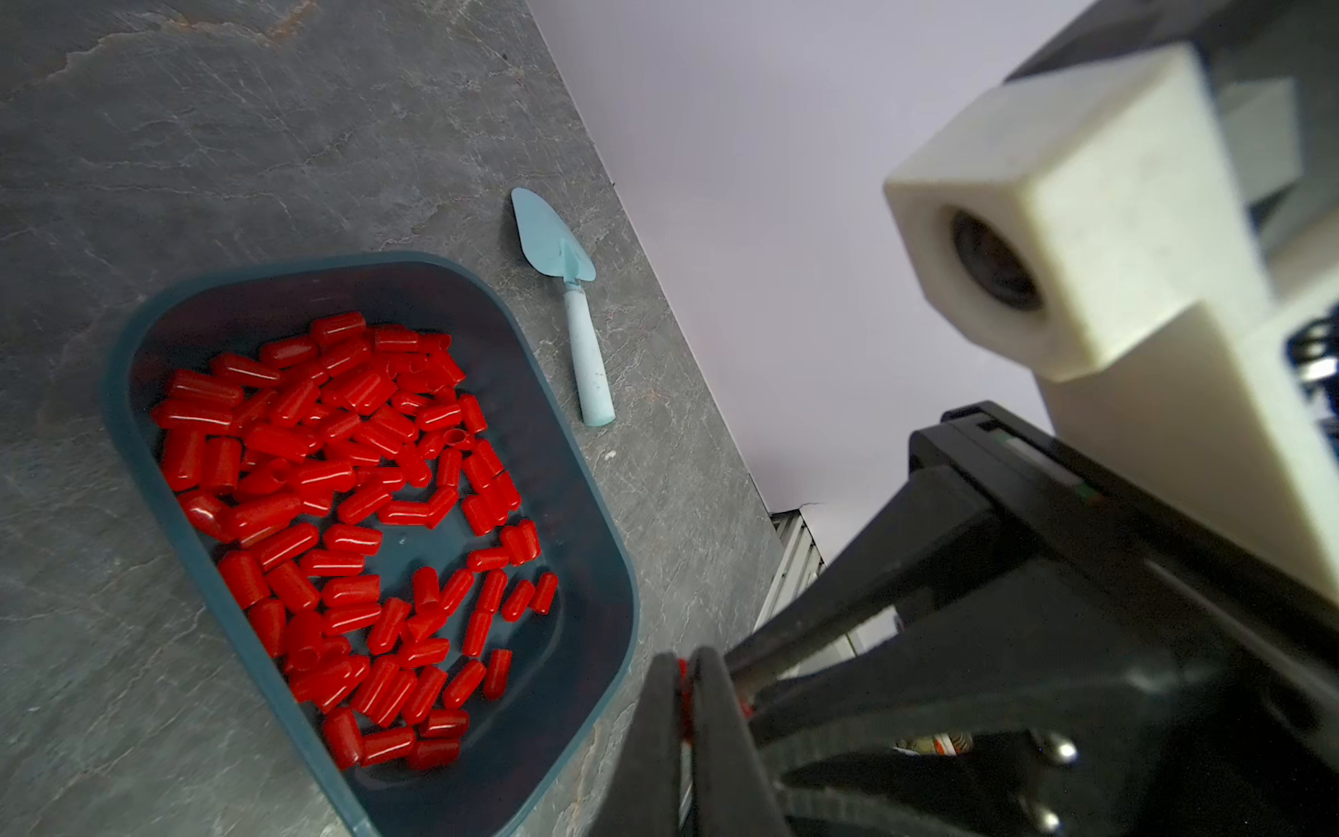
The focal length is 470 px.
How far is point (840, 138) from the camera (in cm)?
43.1
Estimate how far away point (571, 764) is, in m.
0.299
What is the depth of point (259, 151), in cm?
25.4
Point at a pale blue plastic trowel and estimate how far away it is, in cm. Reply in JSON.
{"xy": [555, 254], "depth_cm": 37.0}
